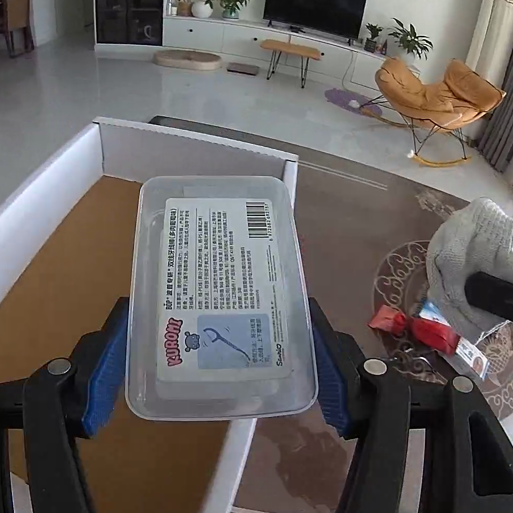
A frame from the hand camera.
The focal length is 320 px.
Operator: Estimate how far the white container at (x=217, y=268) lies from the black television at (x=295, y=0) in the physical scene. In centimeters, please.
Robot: 280.1cm
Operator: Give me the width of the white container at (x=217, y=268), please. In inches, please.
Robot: 2.1in
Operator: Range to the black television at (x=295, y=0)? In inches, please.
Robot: 83.4in
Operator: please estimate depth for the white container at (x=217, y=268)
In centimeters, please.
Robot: 9.6cm
